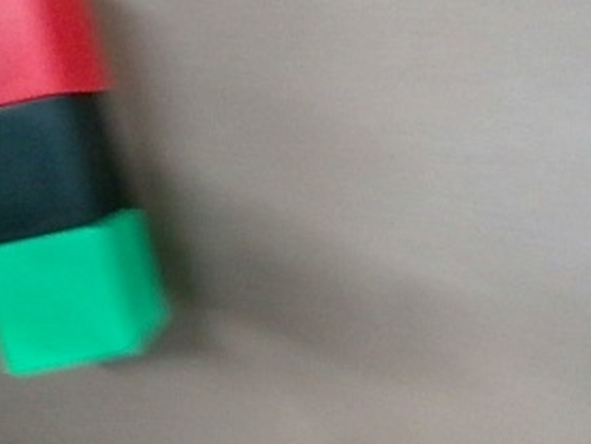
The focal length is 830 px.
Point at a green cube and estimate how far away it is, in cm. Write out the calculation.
Location: (73, 297)
Opposite edges: (55, 233), (88, 361)
Span in the image = √((88 - 55)² + (361 - 233)²) = 132 px
Physical span ≈ 3.5 cm
Distance from the camera = focal length · physical span / span in the image = 830 · 3.5 / 132 = 22.0 cm
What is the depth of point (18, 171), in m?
0.215
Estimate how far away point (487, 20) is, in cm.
24.0
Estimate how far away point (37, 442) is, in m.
0.263
